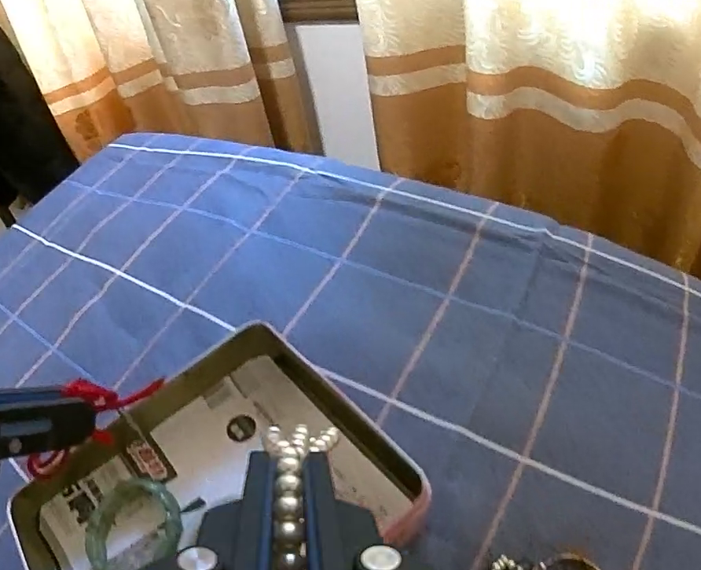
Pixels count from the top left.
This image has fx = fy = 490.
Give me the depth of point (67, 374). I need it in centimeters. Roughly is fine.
33 cm
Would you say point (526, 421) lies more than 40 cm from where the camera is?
no
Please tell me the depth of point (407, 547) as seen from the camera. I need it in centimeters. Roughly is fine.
22 cm
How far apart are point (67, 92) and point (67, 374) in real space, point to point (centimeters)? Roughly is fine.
92 cm
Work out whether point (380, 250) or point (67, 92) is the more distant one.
point (67, 92)
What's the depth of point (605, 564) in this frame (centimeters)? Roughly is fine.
20 cm
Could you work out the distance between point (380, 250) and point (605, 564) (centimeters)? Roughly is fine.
27 cm
